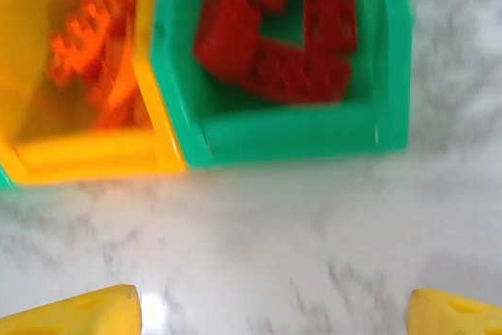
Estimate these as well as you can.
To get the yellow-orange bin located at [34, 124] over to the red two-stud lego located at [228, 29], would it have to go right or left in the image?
Right.
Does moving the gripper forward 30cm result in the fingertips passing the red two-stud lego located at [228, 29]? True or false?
True.
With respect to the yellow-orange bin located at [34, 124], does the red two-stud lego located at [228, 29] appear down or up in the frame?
Up.
